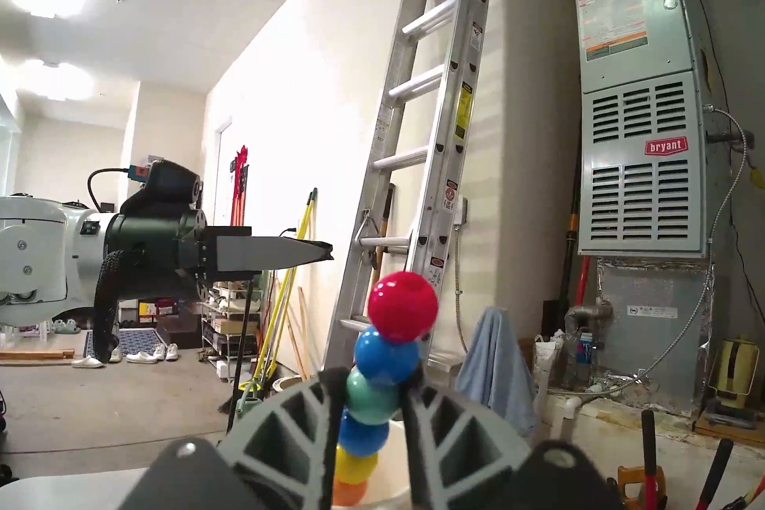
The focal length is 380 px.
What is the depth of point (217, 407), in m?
2.480
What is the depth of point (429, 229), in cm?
116.9
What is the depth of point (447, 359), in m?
1.440
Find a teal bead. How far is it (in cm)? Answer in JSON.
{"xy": [372, 405], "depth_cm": 10.8}
